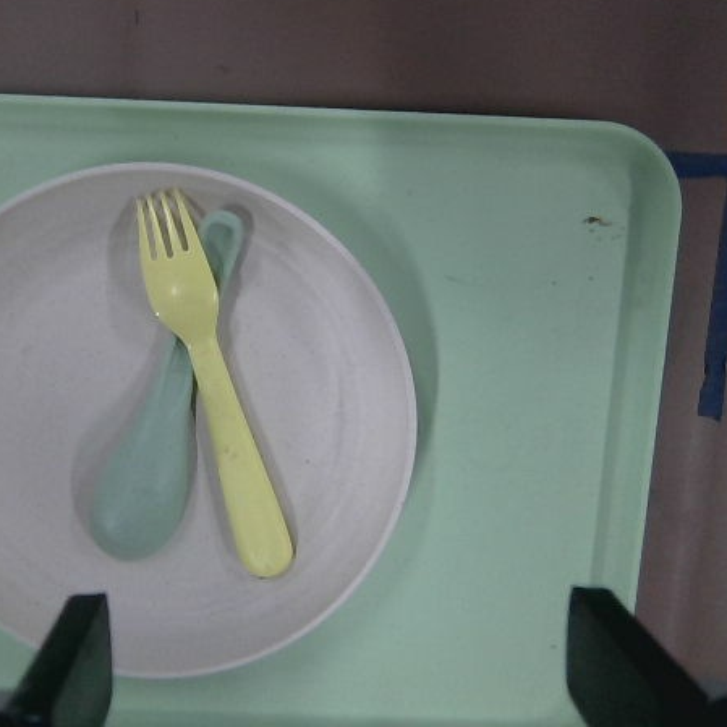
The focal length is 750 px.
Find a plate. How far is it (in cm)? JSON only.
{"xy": [28, 345], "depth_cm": 30.2}
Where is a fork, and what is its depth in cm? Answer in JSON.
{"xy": [175, 272], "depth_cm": 28.0}
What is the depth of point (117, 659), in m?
0.320
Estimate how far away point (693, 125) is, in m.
0.302
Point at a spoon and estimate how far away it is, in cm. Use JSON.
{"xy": [140, 496], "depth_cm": 30.9}
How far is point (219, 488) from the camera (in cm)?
31.4
